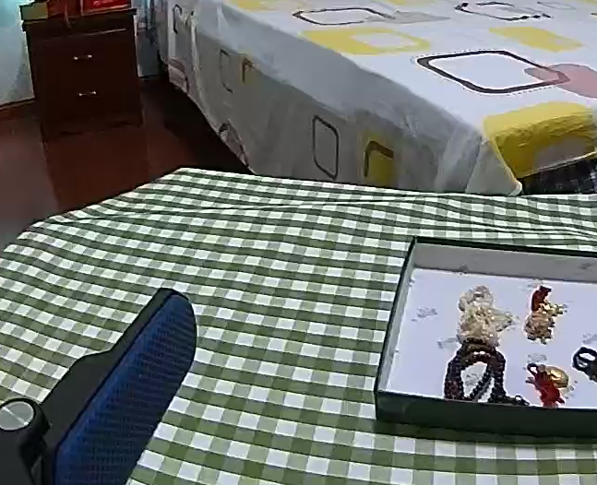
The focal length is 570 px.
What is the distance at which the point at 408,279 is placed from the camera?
1.748 feet

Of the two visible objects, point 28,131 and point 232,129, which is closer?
point 232,129

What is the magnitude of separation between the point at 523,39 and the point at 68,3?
67.19 inches

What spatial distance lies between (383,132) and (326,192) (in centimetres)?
19.2

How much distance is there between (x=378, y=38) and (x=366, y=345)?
0.806 metres

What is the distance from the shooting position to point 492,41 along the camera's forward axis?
1.092 m

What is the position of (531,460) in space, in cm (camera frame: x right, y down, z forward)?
(15.5, 16.3, 36.3)

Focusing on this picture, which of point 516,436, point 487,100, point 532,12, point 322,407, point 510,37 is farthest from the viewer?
point 532,12

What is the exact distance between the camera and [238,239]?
63.0 cm

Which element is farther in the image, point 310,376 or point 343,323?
point 343,323

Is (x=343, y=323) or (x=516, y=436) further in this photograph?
(x=343, y=323)

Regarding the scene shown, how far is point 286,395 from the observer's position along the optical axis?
1.451 ft

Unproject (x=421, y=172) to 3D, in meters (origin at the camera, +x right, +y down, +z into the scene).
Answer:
(0.183, -0.104, 0.833)

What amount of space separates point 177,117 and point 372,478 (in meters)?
2.124

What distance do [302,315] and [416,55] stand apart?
0.647 metres

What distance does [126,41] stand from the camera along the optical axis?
6.857 ft

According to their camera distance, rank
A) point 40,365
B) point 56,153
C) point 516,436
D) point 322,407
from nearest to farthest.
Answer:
point 516,436 → point 322,407 → point 40,365 → point 56,153

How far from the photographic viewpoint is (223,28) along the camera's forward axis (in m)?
1.514

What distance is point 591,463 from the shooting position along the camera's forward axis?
0.350m

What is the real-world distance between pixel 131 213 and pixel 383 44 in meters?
0.621

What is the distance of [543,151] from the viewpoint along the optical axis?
0.742 m

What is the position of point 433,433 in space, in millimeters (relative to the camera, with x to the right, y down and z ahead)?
(92, 144, 397)

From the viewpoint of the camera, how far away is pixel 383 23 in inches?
48.51
